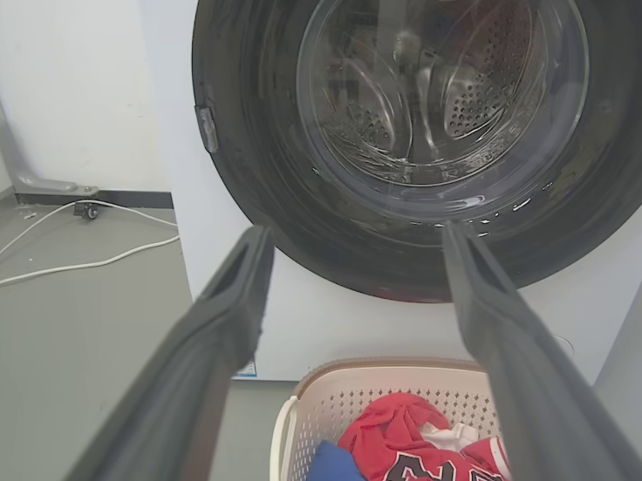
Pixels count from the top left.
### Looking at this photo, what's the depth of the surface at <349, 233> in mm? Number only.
507

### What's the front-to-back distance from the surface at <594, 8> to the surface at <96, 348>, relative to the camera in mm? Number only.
483

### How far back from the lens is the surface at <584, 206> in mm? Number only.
440

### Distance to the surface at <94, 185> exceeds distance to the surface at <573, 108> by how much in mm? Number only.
815

